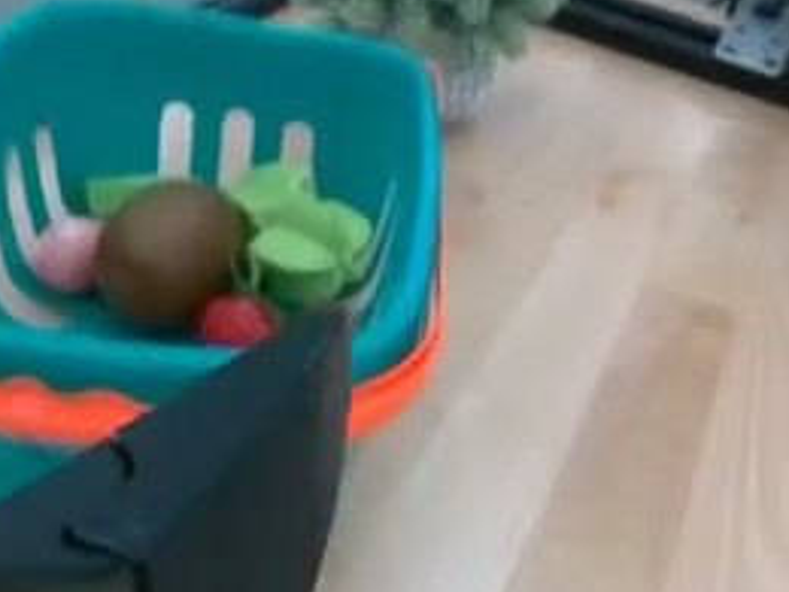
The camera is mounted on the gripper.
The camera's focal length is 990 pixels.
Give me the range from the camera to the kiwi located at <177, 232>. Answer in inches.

Its depth is about 14.3 inches.

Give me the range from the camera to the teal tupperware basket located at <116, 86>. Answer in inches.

Its depth is about 16.5 inches.

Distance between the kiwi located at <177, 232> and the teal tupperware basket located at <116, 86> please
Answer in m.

Just about 0.093 meters.

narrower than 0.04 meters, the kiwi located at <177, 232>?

No

